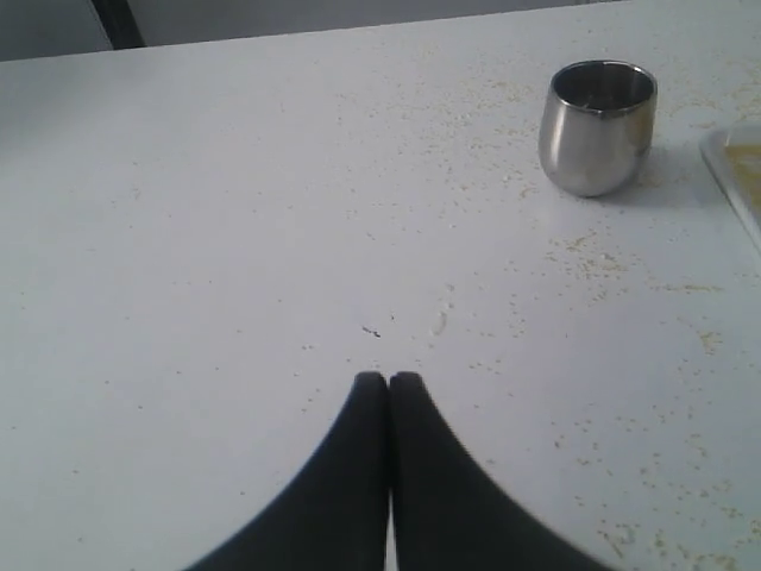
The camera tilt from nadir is 43 degrees.
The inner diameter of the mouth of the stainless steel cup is 6 centimeters.
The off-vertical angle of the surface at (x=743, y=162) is 86 degrees.
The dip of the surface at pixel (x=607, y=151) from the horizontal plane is 87 degrees.
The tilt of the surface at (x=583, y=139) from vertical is 3 degrees.
